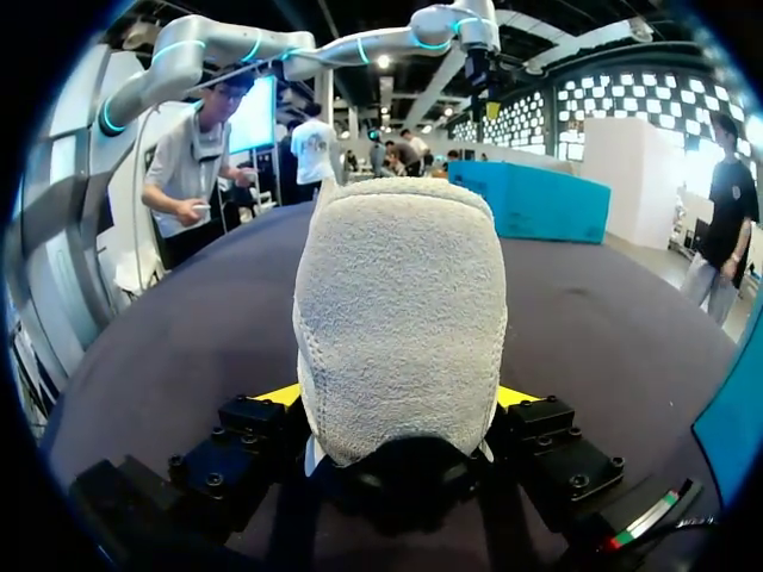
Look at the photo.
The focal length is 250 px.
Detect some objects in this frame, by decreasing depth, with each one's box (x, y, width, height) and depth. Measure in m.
1. lit display screen: [229, 76, 46, 79]; 1.429 m
2. blue box: [448, 161, 162, 82]; 0.387 m

